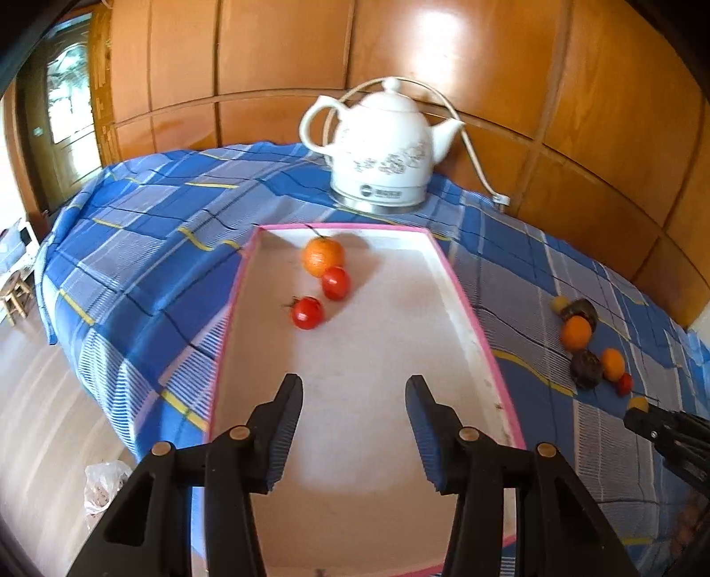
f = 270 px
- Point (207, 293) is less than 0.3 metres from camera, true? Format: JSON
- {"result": true}
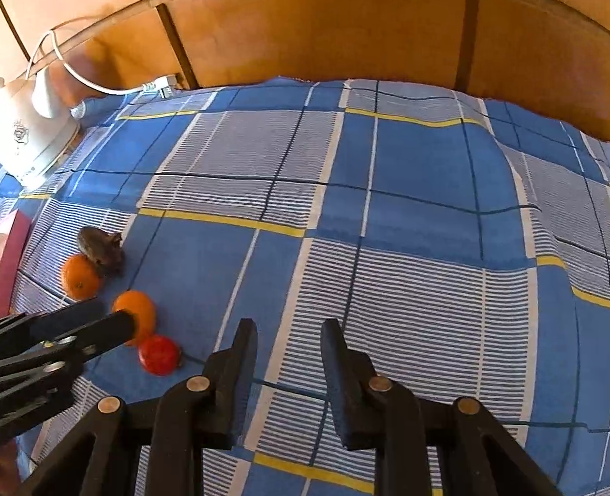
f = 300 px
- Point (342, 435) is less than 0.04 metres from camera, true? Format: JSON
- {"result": false}
